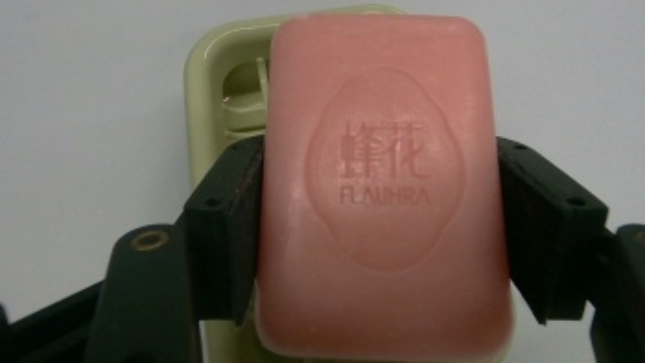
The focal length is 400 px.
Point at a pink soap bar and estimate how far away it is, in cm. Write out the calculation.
Location: (384, 288)
Edges: (264, 187), (498, 187)
Size in the image = 498 - 264 = 234 px
True size ≈ 4.9 cm
Distance = focal length × true size / size in the image = 400 × 4.9 / 234 = 8.4 cm
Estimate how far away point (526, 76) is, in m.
0.175
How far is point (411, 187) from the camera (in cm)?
8.0
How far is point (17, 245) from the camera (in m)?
0.141
